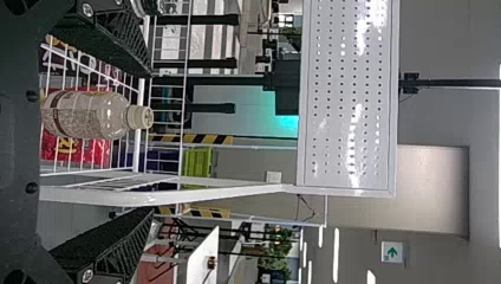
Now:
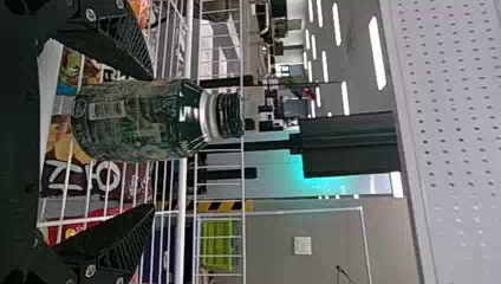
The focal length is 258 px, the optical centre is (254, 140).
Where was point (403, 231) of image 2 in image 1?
hidden
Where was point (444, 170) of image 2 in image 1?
[324, 73]
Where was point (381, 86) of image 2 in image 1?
hidden
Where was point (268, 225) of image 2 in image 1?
[244, 159]
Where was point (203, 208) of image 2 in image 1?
[189, 140]
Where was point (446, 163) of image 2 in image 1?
[326, 68]
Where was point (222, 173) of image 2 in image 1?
[205, 106]
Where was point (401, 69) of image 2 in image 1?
out of view
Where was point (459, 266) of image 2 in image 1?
[318, 135]
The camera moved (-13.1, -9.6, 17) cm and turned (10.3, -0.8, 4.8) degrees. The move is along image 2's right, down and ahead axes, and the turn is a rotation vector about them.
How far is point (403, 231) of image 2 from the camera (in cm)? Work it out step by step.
In image 1: hidden, so can't triangulate
Depth ~ 185.4 cm
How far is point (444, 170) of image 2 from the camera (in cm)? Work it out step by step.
In image 1: (324, 73)
Lens distortion: small
Without the rotation = (324, 73) rotated by (-10.3, 0.8, -4.8) degrees = (322, 115)
Disparity in x = 322 - 444 = -122 px
Pixels from centre = 322 - 254 = 68 px
Depth = (focal length * move right - pixels from centre * move ahead) / disparity = (258 * (-13.1) - 68 * 17) / (-122) = (-3379.8 - 1156) / (-122) = -4535.8 / (-122) = 37.2 cm
